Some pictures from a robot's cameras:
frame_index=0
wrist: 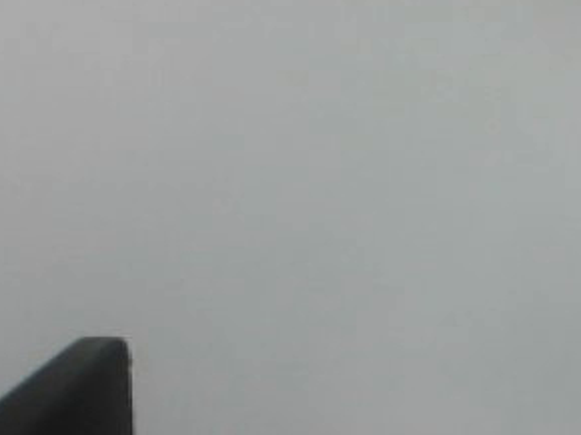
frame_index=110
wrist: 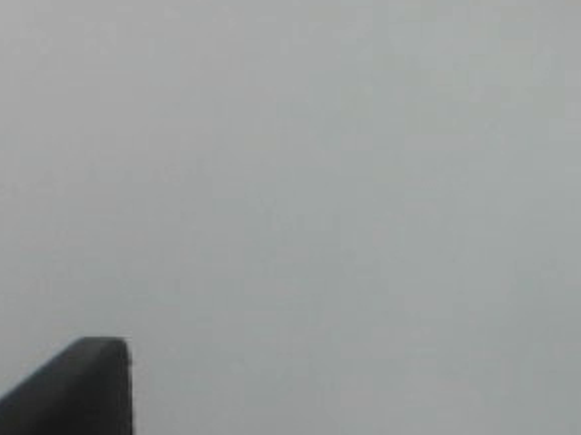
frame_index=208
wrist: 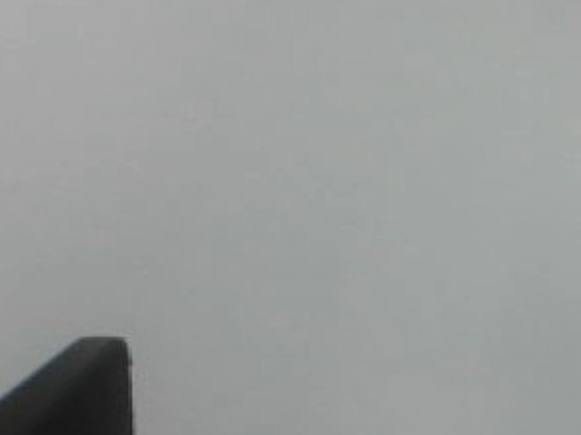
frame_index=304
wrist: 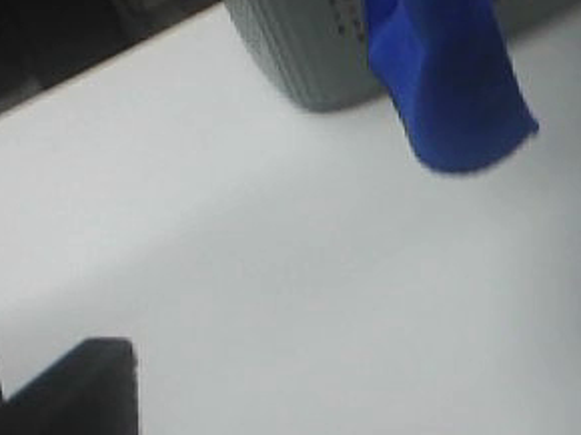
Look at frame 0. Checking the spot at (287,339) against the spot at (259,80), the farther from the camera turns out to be the spot at (259,80).
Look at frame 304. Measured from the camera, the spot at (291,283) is 48.1 cm away.
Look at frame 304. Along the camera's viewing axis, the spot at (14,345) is 52.1 cm out.
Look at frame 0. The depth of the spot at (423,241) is 36.6 cm.
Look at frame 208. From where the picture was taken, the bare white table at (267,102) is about 40.1 cm away.
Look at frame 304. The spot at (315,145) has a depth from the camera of 54.3 cm.
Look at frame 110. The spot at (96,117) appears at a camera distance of 40.4 cm.
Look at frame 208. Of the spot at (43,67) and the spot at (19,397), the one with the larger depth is the spot at (43,67).
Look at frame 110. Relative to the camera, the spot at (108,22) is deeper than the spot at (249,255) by 5.9 cm.
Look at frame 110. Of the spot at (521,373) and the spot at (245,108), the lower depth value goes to the spot at (521,373).
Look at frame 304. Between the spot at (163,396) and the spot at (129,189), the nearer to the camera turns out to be the spot at (163,396).
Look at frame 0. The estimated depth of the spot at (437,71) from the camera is 40.3 cm.
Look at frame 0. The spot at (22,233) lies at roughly 38.1 cm from the camera.
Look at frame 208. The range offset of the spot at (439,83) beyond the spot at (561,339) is 5.7 cm.
